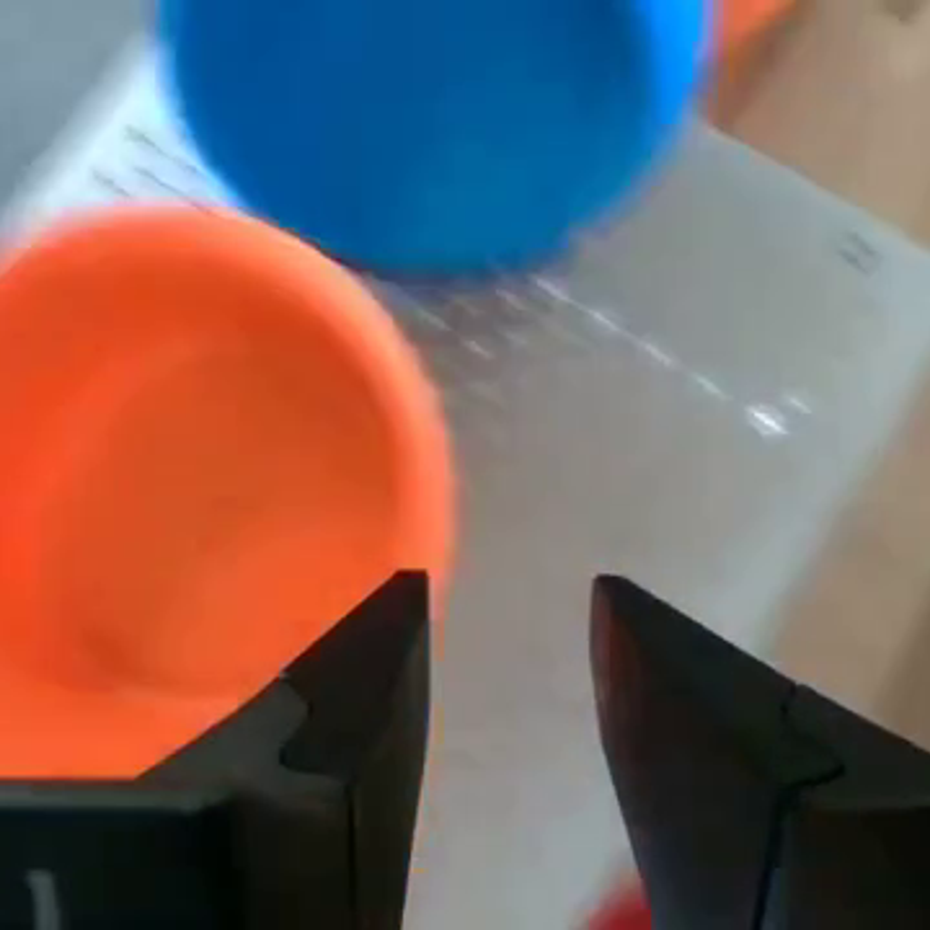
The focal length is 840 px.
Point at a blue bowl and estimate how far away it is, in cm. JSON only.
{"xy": [422, 117], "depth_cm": 20.5}
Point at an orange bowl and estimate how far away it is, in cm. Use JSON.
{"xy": [135, 492], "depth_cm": 20.7}
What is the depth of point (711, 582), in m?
0.202
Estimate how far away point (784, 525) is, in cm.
20.3
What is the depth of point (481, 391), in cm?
21.5
